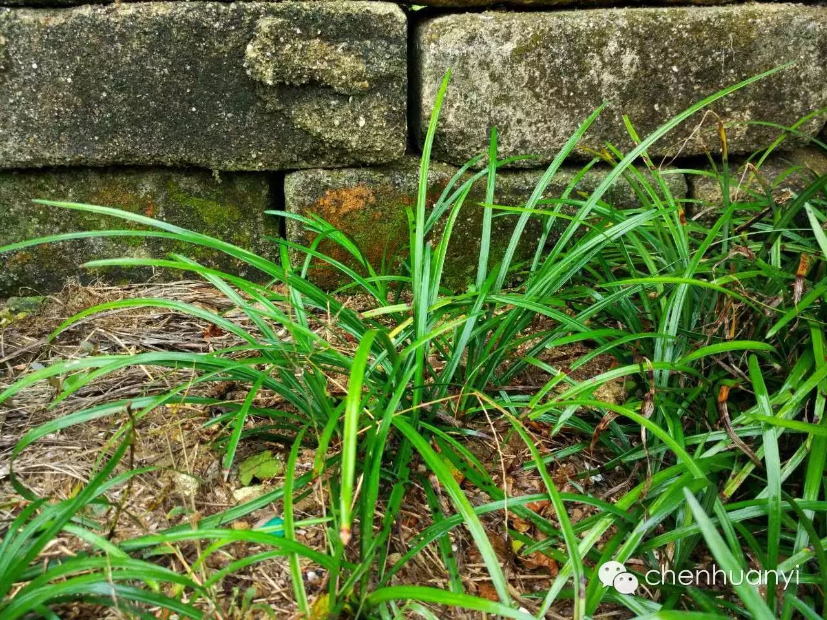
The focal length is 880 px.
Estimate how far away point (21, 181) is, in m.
0.837
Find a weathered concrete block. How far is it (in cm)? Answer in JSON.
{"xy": [397, 191], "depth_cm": 85.5}
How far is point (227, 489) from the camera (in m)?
0.647
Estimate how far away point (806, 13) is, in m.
0.838
